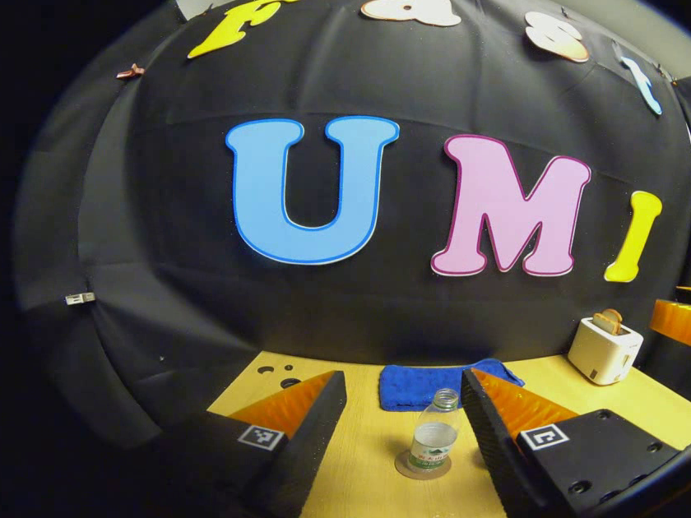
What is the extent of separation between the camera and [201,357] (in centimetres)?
64.7

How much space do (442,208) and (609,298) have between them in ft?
1.946

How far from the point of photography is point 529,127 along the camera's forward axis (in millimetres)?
380

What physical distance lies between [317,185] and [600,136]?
675mm

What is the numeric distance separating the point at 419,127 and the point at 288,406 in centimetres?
50.5

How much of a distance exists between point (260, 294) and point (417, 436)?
1.471ft

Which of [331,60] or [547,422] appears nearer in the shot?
[547,422]

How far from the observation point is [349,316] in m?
0.564

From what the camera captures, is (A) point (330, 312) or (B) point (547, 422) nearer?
(B) point (547, 422)

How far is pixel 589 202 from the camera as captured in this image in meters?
0.391

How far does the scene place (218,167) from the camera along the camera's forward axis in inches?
19.21

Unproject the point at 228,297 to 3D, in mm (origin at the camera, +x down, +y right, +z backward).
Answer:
(102, -282, -577)

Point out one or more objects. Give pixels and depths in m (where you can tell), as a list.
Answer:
- white toaster (605,349): 0.375 m
- folded blue towel (430,383): 0.548 m
- table (364,487)
- clear water bottle (433,441)

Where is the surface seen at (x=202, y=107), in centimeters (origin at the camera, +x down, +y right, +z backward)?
(-39.3, -36.6, -45.8)

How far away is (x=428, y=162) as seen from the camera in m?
0.441

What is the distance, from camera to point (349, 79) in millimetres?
414

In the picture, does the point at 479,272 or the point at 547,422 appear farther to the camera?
the point at 479,272

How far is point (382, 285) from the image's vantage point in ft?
1.724
